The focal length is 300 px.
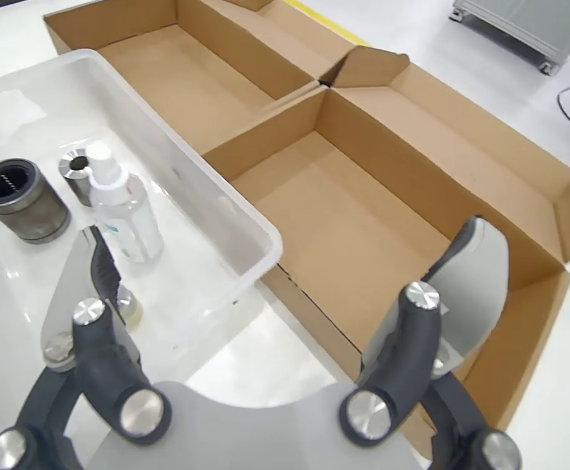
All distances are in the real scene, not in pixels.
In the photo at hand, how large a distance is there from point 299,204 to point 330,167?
7.5 centimetres

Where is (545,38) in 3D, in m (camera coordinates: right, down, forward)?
(1.764, -1.310, 1.866)

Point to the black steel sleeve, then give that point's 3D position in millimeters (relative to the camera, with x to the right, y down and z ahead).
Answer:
[23, 197], at (-214, -30, 226)

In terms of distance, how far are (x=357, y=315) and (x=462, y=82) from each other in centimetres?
209.9

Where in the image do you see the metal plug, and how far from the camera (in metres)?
(77, 170), 0.268 metres

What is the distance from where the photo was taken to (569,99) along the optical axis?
1.920 meters

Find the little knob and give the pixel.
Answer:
[130, 310]

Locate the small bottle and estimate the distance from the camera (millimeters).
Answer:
[124, 207], 208 millimeters

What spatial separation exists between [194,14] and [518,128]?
191.4 cm

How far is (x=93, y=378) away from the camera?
6.7cm

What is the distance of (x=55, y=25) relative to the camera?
1.151ft

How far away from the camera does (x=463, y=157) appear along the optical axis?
397 mm

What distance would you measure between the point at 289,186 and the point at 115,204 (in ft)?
0.663

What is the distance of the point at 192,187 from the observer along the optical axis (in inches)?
10.52

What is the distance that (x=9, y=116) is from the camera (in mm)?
264

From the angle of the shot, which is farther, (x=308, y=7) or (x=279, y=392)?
(x=308, y=7)

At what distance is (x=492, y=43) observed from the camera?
2.170 metres

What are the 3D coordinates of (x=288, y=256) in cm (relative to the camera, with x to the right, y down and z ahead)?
(0.1, 2.2, 31.8)

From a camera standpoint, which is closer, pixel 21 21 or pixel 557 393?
pixel 557 393

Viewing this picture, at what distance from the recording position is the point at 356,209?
0.363 m

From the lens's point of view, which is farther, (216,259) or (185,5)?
(185,5)
